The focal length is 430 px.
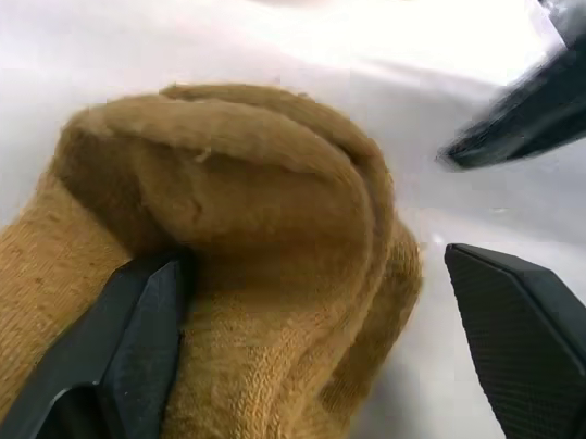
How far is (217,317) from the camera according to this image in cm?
8.6

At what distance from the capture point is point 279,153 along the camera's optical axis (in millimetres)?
70

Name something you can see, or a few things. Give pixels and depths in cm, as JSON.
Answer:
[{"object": "mustard sock", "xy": [248, 279], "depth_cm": 8.8}]

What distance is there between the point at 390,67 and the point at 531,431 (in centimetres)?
16.3

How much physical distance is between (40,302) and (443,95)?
173mm

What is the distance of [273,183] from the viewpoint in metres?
0.076

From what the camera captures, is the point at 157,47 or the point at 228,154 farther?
the point at 157,47

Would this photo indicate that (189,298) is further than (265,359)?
Yes

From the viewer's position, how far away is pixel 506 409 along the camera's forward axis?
76 millimetres

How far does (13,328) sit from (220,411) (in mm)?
37

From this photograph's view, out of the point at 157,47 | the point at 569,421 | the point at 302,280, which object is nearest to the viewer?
the point at 569,421

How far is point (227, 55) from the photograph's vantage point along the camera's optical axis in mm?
171

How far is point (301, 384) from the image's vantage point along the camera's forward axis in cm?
7.4

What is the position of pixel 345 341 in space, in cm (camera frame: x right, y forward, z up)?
(1.0, 8.3, -2.4)

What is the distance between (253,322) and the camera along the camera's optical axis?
0.262 feet

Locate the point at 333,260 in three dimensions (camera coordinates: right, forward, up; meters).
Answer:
(0.008, 0.081, -0.008)

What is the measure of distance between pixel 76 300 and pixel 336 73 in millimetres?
141

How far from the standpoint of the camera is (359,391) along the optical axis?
89 mm
